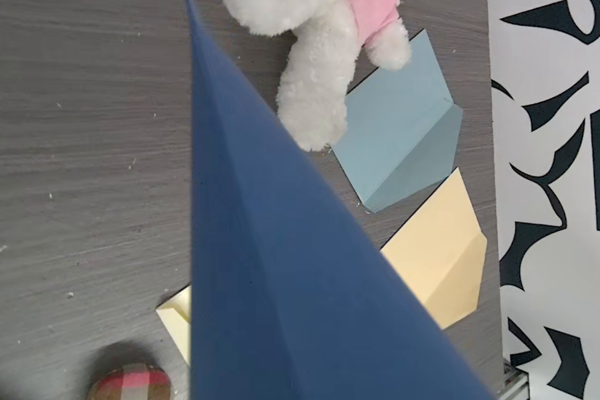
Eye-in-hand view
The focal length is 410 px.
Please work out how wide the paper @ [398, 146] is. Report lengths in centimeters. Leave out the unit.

14.9

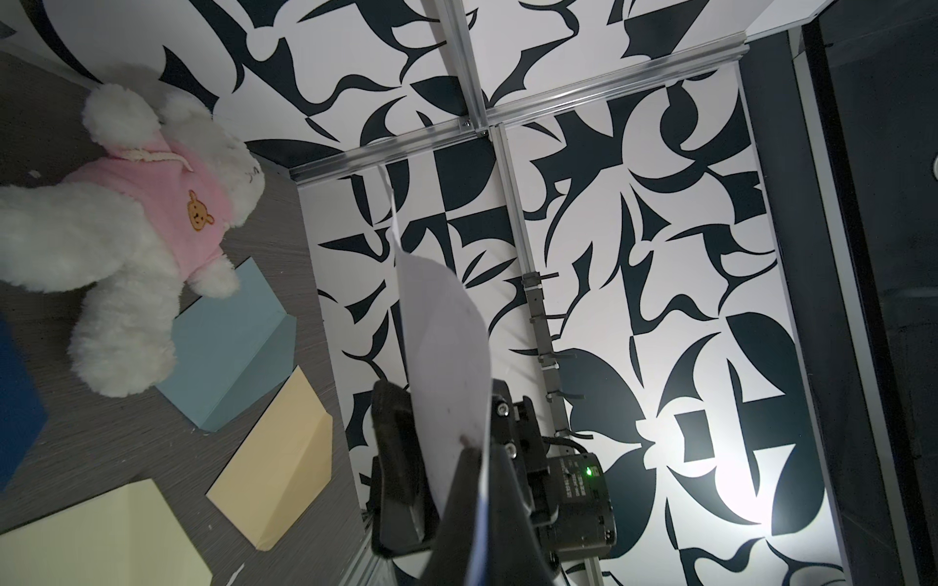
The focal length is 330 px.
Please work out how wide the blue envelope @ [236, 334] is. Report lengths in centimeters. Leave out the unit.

14.5

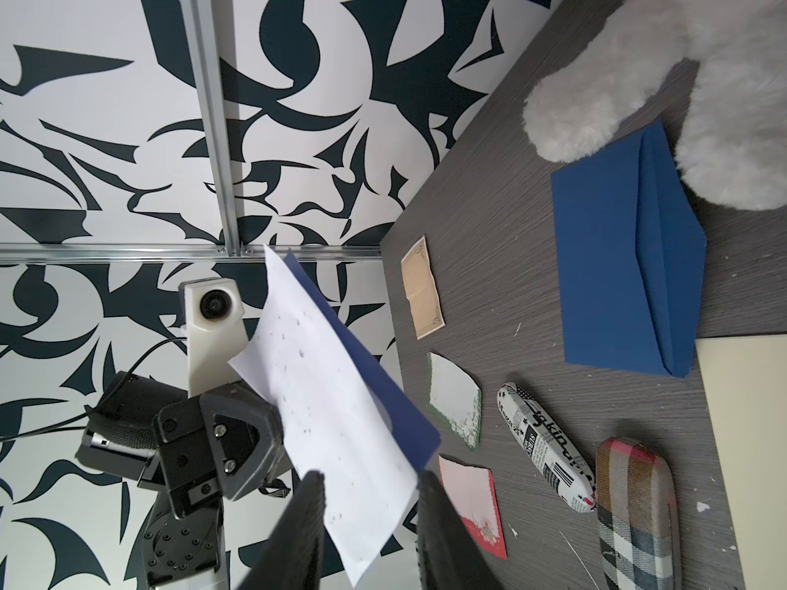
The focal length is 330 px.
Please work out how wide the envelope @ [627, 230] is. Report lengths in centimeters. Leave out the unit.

14.8

